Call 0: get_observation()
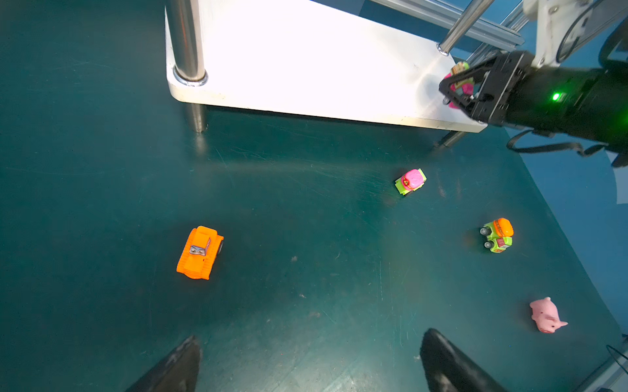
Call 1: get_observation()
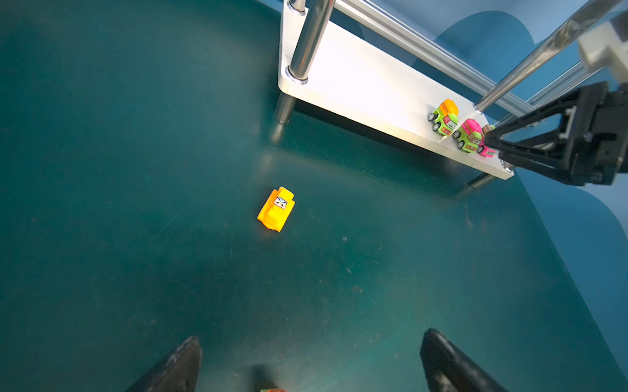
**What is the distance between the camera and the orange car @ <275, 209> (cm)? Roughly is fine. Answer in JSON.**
{"answer_cm": 23}

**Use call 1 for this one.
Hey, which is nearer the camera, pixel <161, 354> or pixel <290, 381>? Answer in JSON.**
{"answer": "pixel <161, 354>"}

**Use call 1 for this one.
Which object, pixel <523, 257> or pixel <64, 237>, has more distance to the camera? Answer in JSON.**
{"answer": "pixel <523, 257>"}

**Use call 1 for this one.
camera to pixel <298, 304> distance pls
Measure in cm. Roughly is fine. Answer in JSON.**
{"answer_cm": 23}

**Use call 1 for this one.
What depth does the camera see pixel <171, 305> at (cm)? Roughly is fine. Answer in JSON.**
{"answer_cm": 18}

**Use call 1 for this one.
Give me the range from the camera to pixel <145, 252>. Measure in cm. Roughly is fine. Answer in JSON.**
{"answer_cm": 19}

